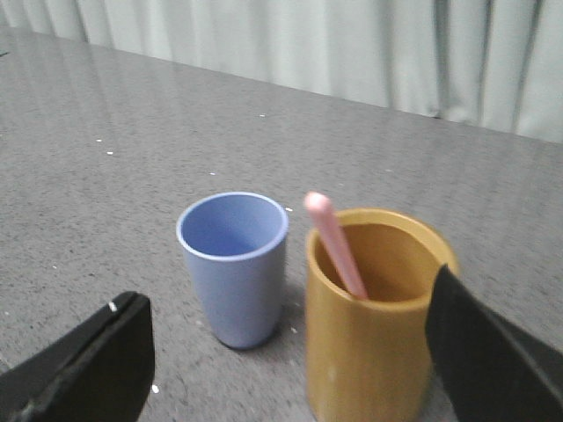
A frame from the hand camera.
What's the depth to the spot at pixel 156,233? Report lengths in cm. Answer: 47.0 centimeters
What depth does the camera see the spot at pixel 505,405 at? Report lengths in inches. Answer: 3.1 inches
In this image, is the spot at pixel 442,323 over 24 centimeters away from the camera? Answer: no
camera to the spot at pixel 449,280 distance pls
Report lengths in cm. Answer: 11.3 centimeters
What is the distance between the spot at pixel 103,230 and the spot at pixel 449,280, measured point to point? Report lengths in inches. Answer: 17.0 inches
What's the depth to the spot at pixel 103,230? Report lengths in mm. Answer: 475 millimeters
